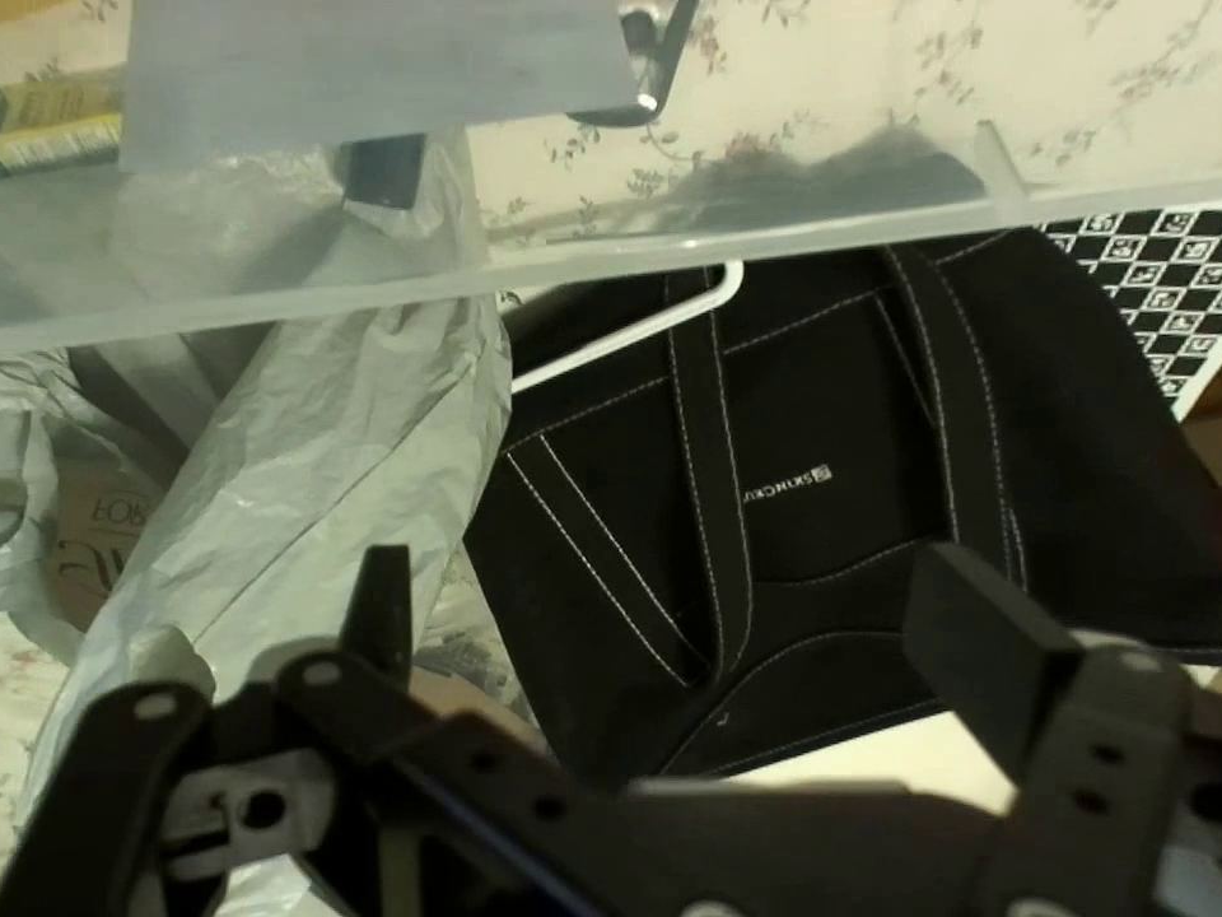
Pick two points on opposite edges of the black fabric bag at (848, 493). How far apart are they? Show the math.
Real size ≈ 41.3 cm
Edge pixels: (479, 577), (1173, 420)
Size in the image = √((1173 - 479)² + (577 - 420)²) = 712 px
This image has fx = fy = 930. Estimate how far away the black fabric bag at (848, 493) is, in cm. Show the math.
Distance = focal length · real size / size in the image = 930 · 41.3 / 712 = 53.9 cm
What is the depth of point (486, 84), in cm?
27.2
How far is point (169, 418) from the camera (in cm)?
43.2
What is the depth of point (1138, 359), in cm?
51.0
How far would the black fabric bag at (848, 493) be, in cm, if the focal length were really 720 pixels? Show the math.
Distance = focal length · real size / size in the image = 720 · 41.3 / 712 = 41.8 cm
